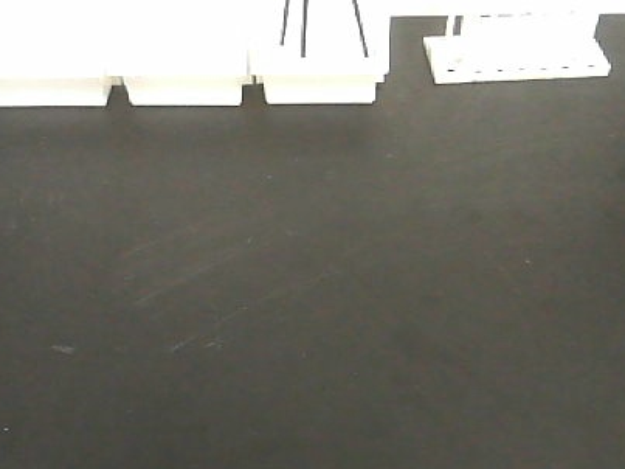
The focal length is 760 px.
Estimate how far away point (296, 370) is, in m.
0.656
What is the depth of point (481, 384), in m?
0.643
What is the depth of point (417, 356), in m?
0.667
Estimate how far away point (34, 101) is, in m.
0.900
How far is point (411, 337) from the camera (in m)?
0.681
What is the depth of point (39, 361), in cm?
66.7
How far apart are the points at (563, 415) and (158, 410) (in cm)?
33.3
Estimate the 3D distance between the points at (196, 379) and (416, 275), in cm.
23.2
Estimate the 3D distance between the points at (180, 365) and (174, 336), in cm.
3.3
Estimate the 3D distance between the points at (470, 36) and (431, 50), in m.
0.058
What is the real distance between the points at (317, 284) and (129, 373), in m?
0.191
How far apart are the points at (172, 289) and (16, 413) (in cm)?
17.7
